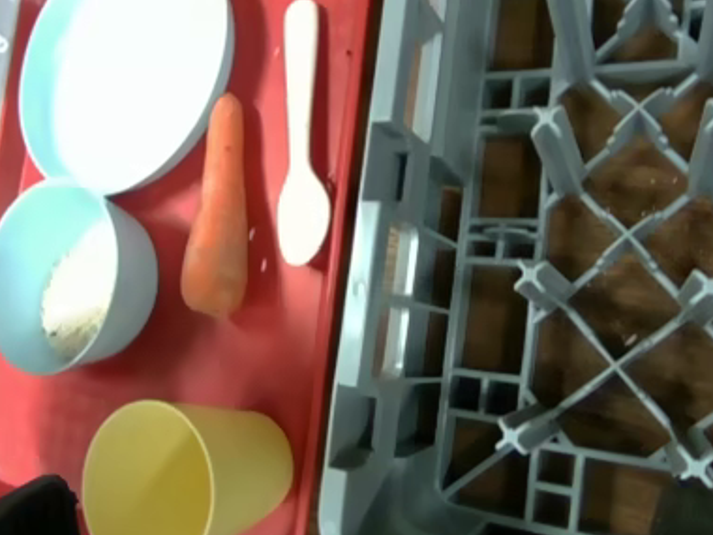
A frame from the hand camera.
- The yellow cup: still ahead of the fingertips after they advance 0.3 m in the direction they face? Answer yes or no.
- no
- Lateral offset direction of the yellow cup relative to the TCP: left or right?
- left
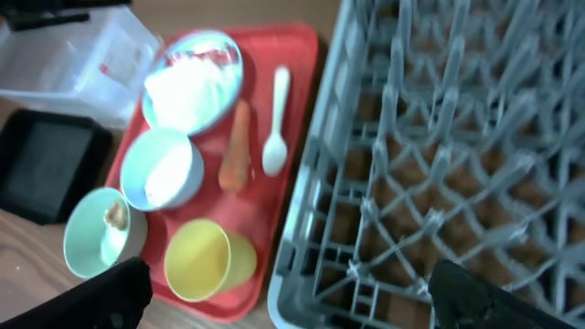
- The large grey plastic rack at (439,164): still ahead of the fingertips after they advance 0.08 m in the direction they face? Answer yes or no.
- yes
- Lateral offset direction of the large grey plastic rack at (439,164) relative to the TCP: left or right?
- right
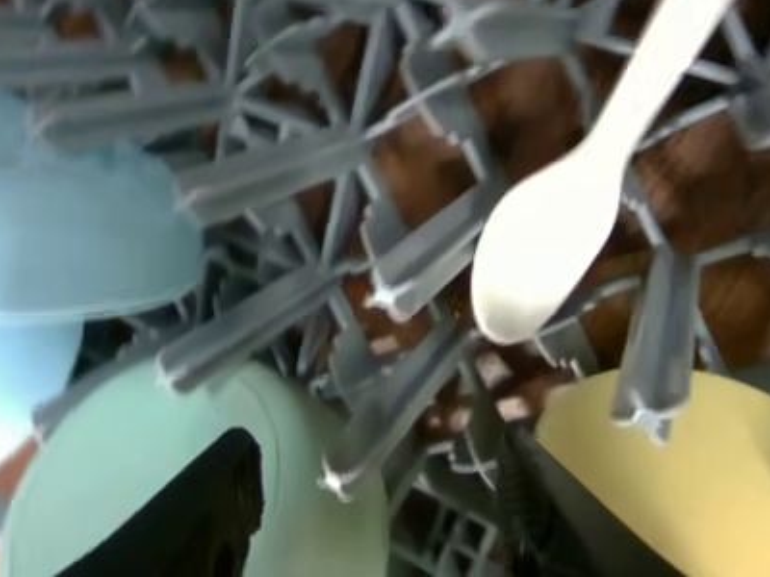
- The spoon at (611,174): still ahead of the fingertips after they advance 0.1 m in the direction they face? Answer yes or no.
- no
- Lateral offset direction of the spoon at (611,174) relative to the TCP: left or right?
- right
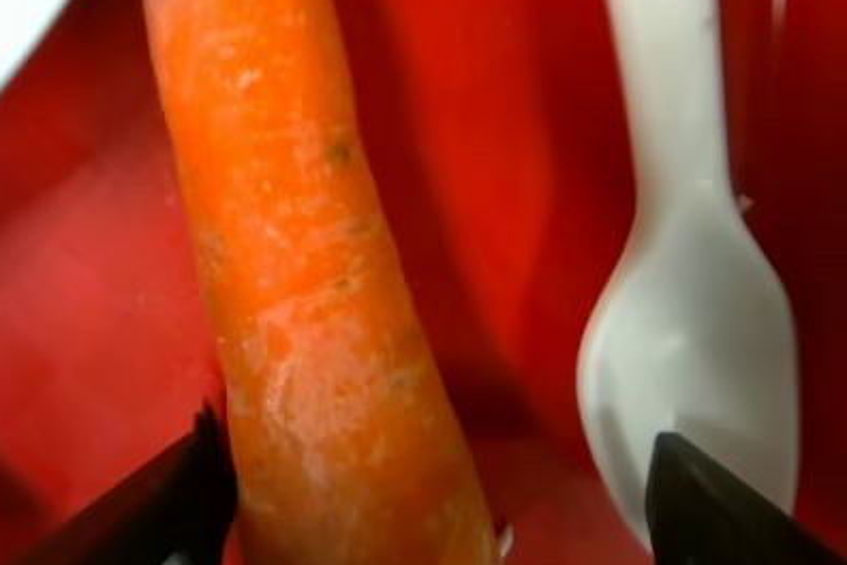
- The flat red tray at (482,31): still ahead of the fingertips after they advance 0.01 m in the direction they face? Answer yes or no.
- yes
- Lateral offset direction of the long orange carrot at (289,245) relative to the TCP: left or right?
- left
